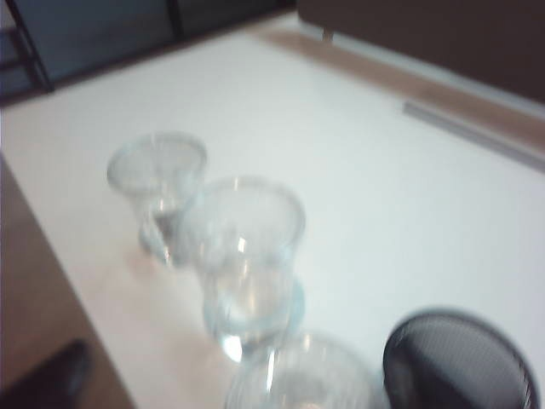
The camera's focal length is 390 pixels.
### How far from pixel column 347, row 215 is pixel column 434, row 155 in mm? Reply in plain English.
The straight-line distance between pixel column 434, row 155 and pixel column 347, row 215 is 189 mm.

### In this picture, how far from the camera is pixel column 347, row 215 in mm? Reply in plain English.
Pixel column 347, row 215 sits 492 mm from the camera.

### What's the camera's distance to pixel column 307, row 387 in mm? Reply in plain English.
By my estimate, pixel column 307, row 387 is 235 mm from the camera.

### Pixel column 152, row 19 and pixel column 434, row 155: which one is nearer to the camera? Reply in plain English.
The nearer to the camera, of pixel column 152, row 19 and pixel column 434, row 155, is pixel column 434, row 155.

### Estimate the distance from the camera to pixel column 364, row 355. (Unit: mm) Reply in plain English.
The camera sees pixel column 364, row 355 at a depth of 355 mm.

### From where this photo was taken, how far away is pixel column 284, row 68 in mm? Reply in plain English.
Pixel column 284, row 68 sits 838 mm from the camera.

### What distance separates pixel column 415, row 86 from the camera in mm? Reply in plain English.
From where the picture was taken, pixel column 415, row 86 is about 742 mm away.

